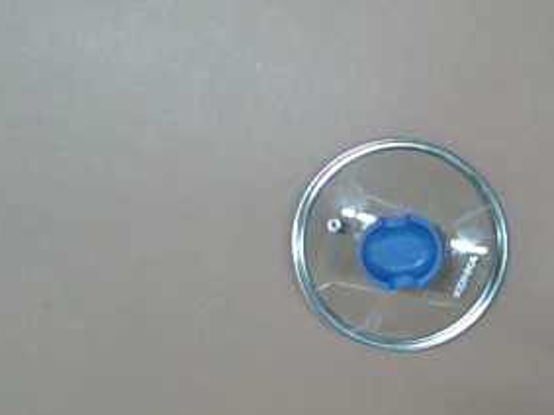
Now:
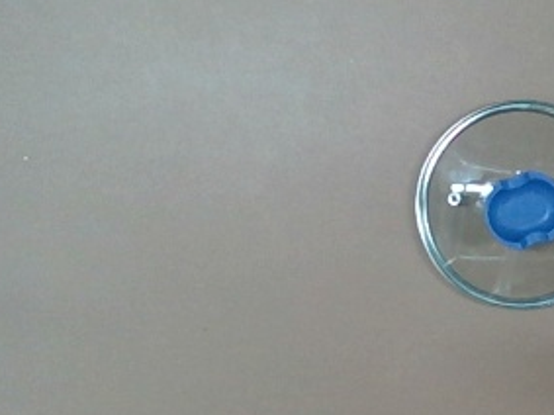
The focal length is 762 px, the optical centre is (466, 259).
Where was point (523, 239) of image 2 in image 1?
[392, 280]
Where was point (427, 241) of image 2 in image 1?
[298, 262]
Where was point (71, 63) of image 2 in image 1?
out of view
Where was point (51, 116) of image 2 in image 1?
out of view
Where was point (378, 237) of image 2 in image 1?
[250, 248]
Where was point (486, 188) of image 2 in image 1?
[369, 220]
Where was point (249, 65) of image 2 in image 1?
[150, 44]
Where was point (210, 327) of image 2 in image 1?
[52, 305]
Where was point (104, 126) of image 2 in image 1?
out of view
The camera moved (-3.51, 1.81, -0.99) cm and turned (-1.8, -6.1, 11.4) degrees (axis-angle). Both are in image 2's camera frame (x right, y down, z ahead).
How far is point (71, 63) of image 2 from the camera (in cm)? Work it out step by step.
Match in image 1: out of view, so can't triangulate
Depth ≈ 62.0 cm
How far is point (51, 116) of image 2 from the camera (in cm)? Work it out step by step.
Match in image 1: out of view, so can't triangulate
Depth ≈ 62.6 cm
